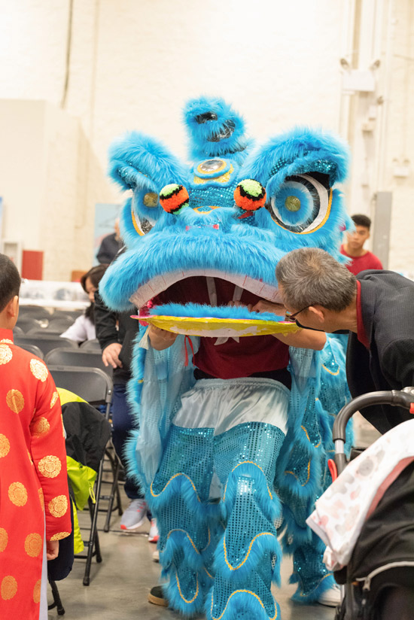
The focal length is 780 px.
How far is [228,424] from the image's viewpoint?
9.65 ft

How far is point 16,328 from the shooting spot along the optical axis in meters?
7.11

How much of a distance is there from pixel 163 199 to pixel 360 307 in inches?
41.3

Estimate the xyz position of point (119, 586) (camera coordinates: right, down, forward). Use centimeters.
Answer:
(-42, 131, 371)

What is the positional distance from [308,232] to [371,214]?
8.72 meters

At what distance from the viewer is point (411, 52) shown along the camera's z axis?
1299 cm

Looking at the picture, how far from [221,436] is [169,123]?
36.1ft

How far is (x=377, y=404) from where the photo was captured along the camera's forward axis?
2.04m

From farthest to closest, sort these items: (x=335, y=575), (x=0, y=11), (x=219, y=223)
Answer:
1. (x=0, y=11)
2. (x=219, y=223)
3. (x=335, y=575)

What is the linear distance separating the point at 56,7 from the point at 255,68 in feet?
11.7

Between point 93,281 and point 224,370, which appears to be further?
point 93,281

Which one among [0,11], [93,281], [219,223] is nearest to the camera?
[219,223]

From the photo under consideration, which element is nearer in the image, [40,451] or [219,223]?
[40,451]

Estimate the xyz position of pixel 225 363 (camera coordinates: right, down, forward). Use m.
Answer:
(0.07, 0.21, 3.00)

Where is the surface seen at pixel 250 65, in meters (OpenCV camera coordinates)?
(0.73, -4.11, 13.12)

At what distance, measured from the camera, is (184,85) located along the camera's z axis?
13281mm

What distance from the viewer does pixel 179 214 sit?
2.89m

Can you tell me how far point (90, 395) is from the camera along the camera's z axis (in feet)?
14.1

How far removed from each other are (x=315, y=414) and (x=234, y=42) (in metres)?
11.2

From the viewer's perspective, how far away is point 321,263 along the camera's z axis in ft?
6.89

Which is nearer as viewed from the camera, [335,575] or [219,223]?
[335,575]

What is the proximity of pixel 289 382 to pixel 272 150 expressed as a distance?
90cm

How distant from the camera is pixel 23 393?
2.25 meters
